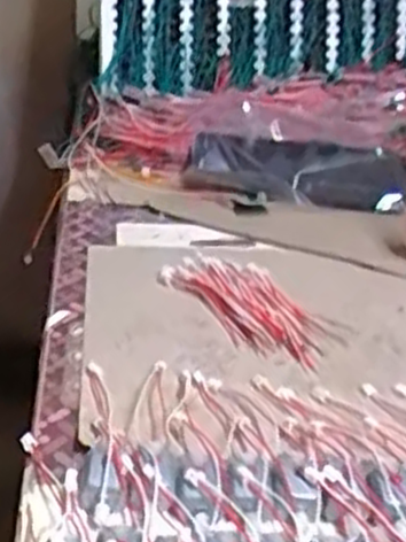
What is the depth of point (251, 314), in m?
0.50
